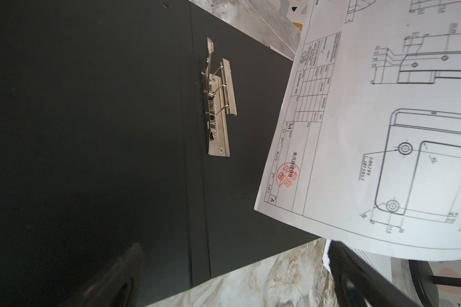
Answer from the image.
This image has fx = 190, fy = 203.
### If the red stamp were pushed to the metal clip, would it move closer to the viewer or farther from the viewer?
1) closer
2) farther
2)

### Is the red stamp narrow enough for the fingers, given they open to 4 centimetres?
1) Yes
2) No
1)

### Within the camera frame, is the red stamp situated up or down from the metal clip?
1) up
2) down
2)

